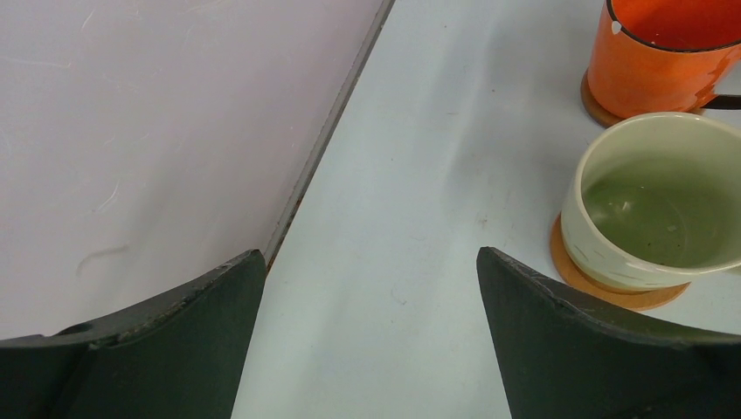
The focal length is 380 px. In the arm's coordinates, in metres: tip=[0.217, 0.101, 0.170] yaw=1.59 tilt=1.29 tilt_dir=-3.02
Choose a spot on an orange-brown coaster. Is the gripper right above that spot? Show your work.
Orange-brown coaster: pixel (636, 300)
Spot straight below the gripper: (439, 311)
Gap right in the picture ≈ 0.133 m
Gap up in the picture ≈ 0.000 m
Picture right, in the arm's axes = (cos(yaw), sin(yaw)) = (cos(1.59), sin(1.59)) = (-0.019, 1.000)
Picture up, in the arm's axes = (-sin(yaw), cos(yaw)) = (-1.000, -0.019)
Move = gap right × picture right + gap up × picture up = 0.133 × (-0.019, 1.000) + 0.000 × (-1.000, -0.019) = (-0.003, 0.133) m
Goal = tip + move = (0.217, 0.101) + (-0.003, 0.133) = (0.214, 0.234) m
Distance to move = √((-0.003)² + 0.133²) = 0.133 m
Lined up (within 0.02 m)? 0.133 ≥ 0.02, so no
